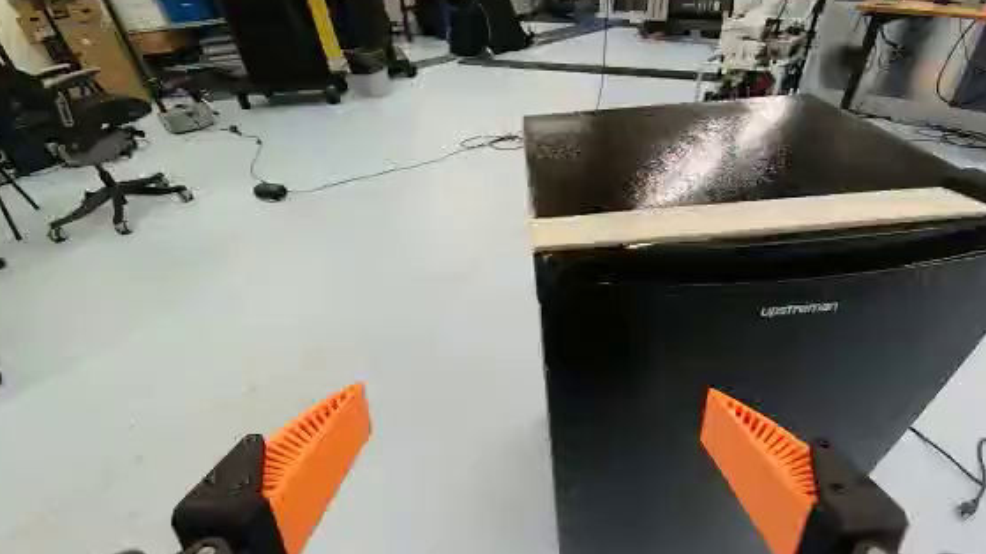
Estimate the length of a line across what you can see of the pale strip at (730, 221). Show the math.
Actual size ~ 43.2 cm
Edge pixels: (531, 237), (981, 201)
Size in the image = sqrt((981 - 531)**2 + (237 - 201)**2) = 451 px
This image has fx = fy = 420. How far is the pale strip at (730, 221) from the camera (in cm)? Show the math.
Distance from the camera = focal length * actual size / size in the image = 420 * 43.2 / 451 = 40.2 cm
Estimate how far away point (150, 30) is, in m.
4.569
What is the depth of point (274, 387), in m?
1.330
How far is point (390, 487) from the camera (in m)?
1.040
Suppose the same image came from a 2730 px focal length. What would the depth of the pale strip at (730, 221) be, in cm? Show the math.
Distance from the camera = focal length * actual size / size in the image = 2730 * 43.2 / 451 = 261.5 cm
